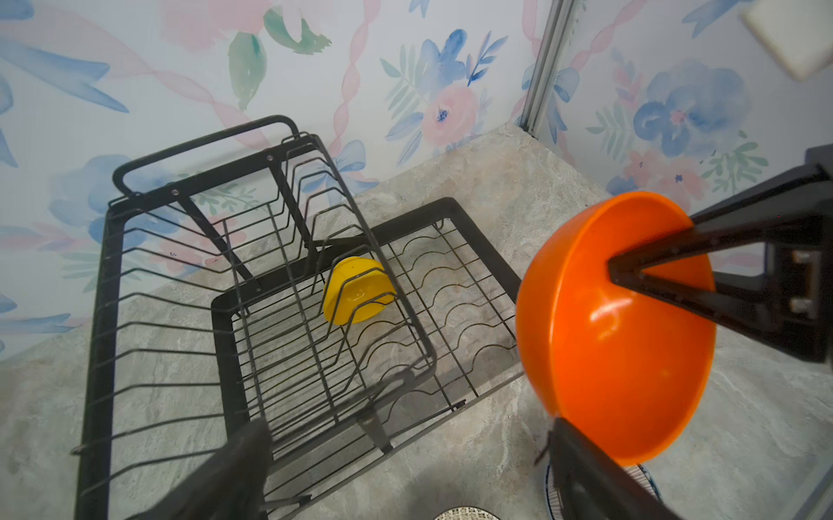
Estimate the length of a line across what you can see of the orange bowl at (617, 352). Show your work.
Actual size ≈ 11.0 cm
Edges: (588, 208), (645, 460)
Size in the image = √((645 - 588)² + (460 - 208)²) = 258 px
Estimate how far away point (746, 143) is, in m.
0.43
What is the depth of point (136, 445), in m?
0.39
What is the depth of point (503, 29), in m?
0.55
